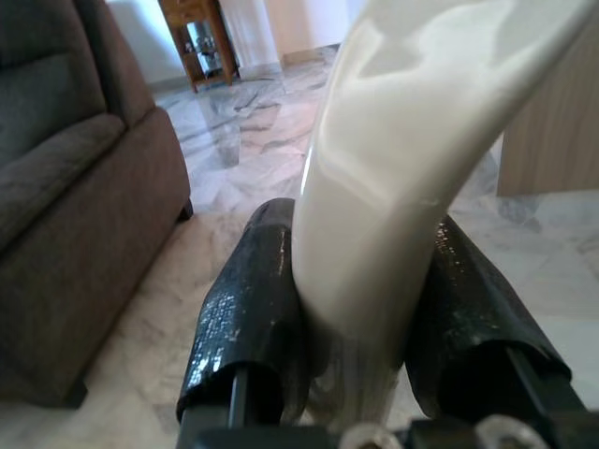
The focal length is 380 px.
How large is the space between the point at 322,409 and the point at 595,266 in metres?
1.151

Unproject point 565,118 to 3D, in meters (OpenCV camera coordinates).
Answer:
(0.727, -0.281, 1.027)

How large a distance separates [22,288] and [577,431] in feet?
3.311

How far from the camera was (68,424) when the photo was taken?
94.6 centimetres

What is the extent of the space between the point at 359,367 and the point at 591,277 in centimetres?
112.2

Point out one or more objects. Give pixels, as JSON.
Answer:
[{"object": "cream dustpan handle", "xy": [373, 205]}]

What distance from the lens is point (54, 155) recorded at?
91.8 cm

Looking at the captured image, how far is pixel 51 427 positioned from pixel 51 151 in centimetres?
69.5

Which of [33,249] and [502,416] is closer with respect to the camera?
[502,416]

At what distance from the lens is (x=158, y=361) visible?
1.031m

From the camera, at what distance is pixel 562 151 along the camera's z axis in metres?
1.097

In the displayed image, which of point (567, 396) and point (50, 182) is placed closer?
point (567, 396)

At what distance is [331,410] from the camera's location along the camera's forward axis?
7.4 centimetres

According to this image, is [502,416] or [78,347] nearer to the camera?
[502,416]

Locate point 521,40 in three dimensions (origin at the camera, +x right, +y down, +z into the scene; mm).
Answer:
(37, -30, 63)

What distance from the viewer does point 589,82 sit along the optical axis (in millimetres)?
955

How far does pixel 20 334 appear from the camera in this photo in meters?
0.824

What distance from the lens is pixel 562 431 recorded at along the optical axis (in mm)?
63
